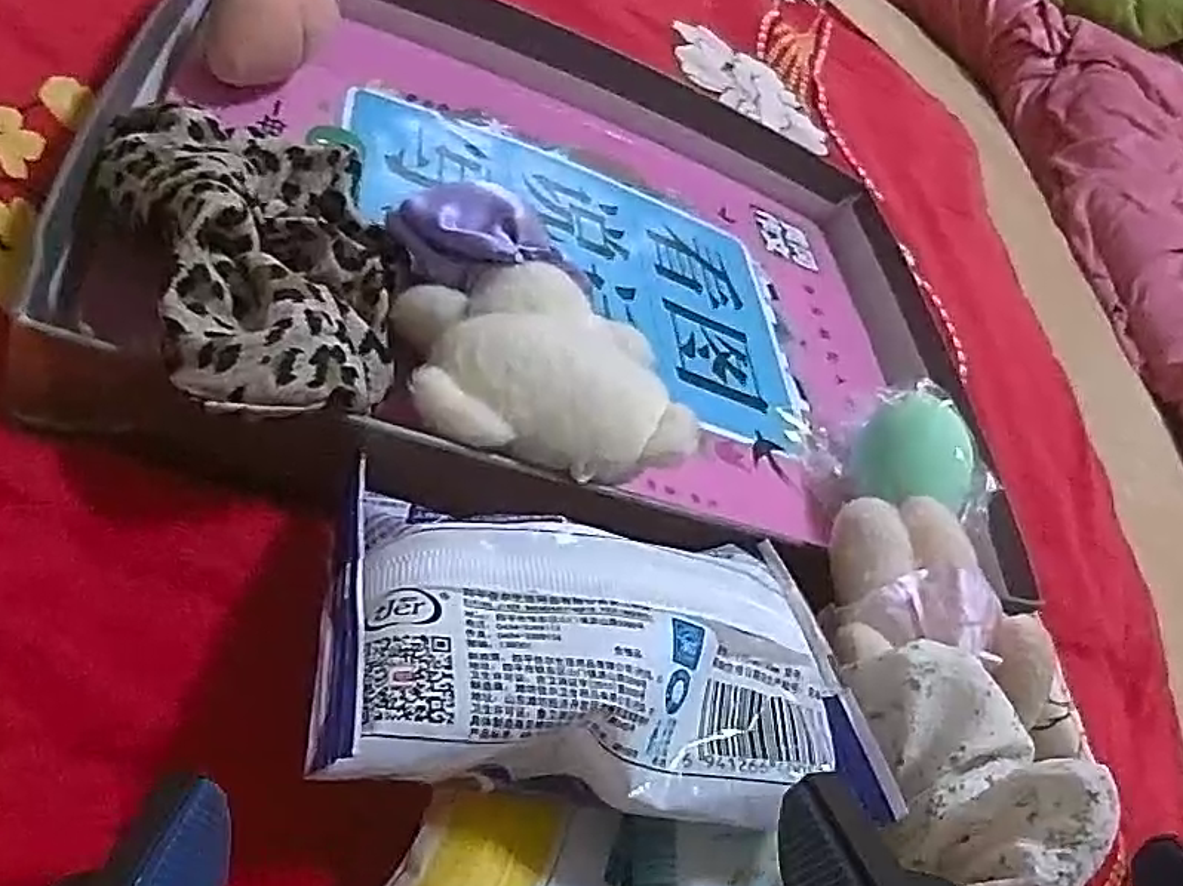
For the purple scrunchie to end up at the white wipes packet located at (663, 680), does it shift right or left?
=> right
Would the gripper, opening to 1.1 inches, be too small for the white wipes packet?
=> Yes.
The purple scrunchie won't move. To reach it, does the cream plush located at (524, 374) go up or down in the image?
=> up
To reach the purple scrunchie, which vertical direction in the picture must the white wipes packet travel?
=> up
